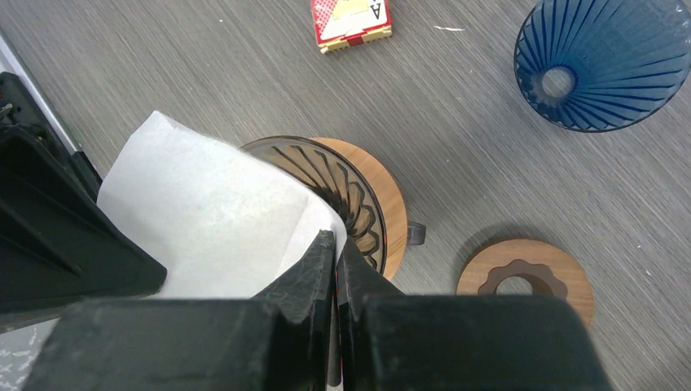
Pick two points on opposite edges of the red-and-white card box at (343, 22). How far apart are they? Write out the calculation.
Real span ≈ 6.6 cm
Endpoints: (314, 27), (389, 16)
Span in pixels = √((389 − 314)² + (27 − 16)²) = 76 px
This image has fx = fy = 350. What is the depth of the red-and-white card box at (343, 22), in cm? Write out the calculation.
Depth = focal length × real span ÷ span in pixels = 350 × 6.6 ÷ 76 = 30.4 cm
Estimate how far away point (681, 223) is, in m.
0.271
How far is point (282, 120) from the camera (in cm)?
34.1
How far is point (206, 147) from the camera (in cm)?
16.6
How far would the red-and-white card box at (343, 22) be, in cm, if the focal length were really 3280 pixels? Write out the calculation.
Depth = focal length × real span ÷ span in pixels = 3280 × 6.6 ÷ 76 = 284.8 cm
